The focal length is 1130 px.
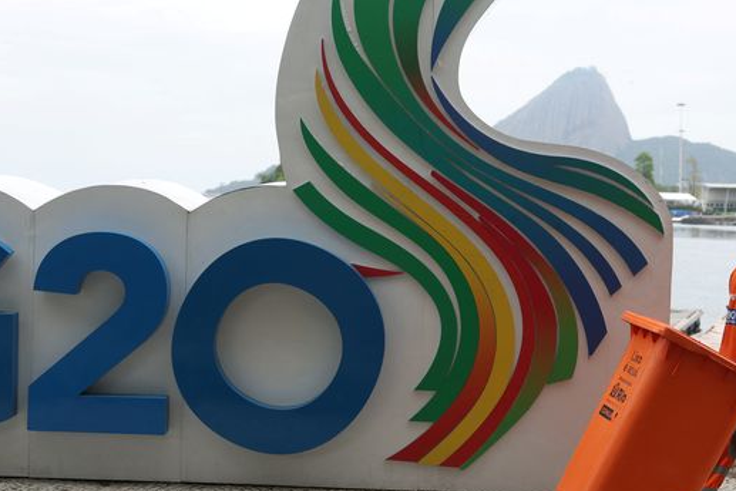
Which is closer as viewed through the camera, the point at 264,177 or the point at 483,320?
the point at 483,320

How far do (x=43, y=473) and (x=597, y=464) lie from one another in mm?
3158

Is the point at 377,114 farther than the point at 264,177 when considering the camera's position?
No

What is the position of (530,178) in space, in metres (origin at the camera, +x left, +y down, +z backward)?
(-0.88, -0.36, -6.14)

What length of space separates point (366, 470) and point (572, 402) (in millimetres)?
1188

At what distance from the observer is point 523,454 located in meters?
6.19

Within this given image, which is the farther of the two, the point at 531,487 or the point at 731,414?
the point at 531,487

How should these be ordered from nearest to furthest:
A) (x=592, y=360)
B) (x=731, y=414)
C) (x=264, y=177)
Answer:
(x=731, y=414) < (x=592, y=360) < (x=264, y=177)

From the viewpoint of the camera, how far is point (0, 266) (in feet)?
21.0

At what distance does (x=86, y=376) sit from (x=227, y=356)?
0.78 metres

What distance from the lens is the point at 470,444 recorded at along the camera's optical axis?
6189 millimetres

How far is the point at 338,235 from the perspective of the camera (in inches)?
246

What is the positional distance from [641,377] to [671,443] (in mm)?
313

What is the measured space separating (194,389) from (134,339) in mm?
427

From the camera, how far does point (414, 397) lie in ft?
20.4

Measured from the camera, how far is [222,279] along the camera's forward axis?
622 cm

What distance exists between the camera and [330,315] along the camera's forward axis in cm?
631

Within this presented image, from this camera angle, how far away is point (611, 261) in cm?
611

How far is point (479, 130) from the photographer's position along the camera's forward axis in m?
6.17

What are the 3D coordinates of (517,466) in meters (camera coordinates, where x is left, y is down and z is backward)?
(-0.82, 1.21, -6.21)

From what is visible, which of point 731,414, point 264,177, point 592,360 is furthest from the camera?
point 264,177

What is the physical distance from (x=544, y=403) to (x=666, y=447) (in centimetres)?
120

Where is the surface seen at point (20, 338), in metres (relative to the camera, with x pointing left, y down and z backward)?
(1.95, 0.52, -6.38)
